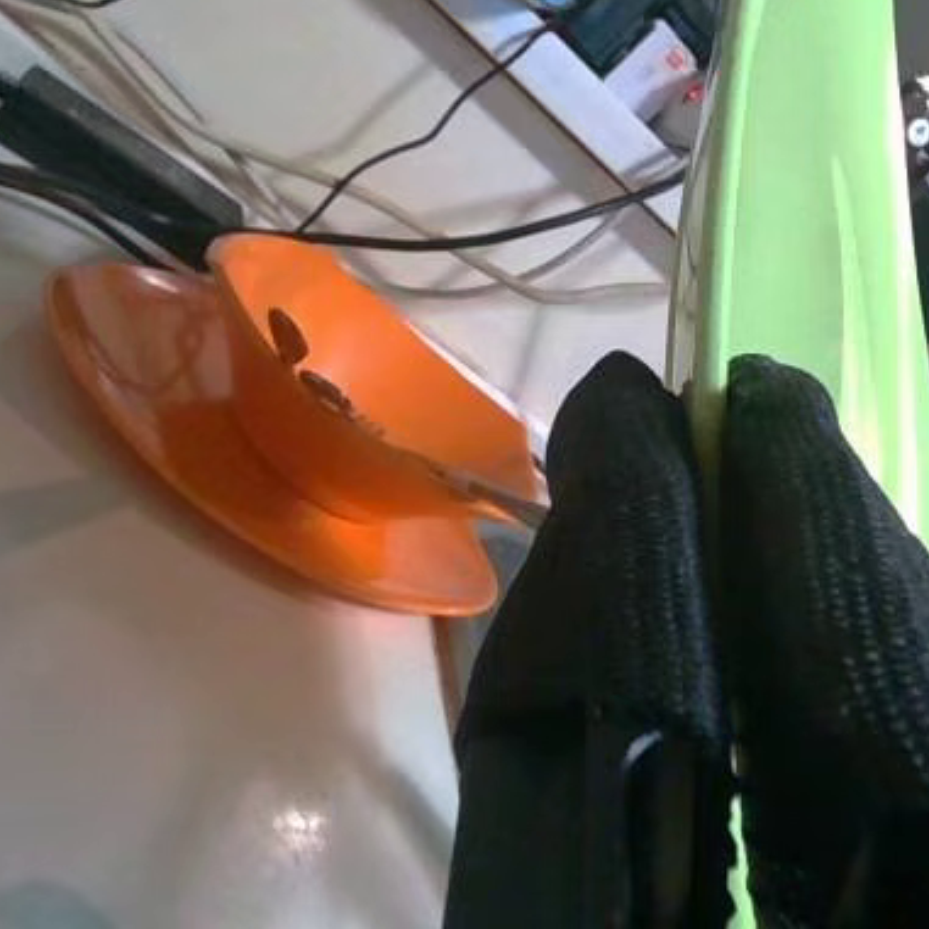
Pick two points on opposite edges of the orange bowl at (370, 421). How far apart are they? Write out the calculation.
Physical size ≈ 13.1 cm
Endpoints: (216, 283), (468, 510)
Size in the image = √((468 − 216)² + (510 − 283)²) = 339 px
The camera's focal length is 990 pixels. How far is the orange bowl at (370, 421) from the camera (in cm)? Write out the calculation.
Distance from the camera = focal length × physical size ÷ size in the image = 990 × 13.1 ÷ 339 = 38.3 cm
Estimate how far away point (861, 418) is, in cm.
20.8
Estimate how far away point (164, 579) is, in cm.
31.3
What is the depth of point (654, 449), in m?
0.076
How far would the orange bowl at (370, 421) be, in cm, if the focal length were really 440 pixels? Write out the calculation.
Distance from the camera = focal length × physical size ÷ size in the image = 440 × 13.1 ÷ 339 = 17.0 cm
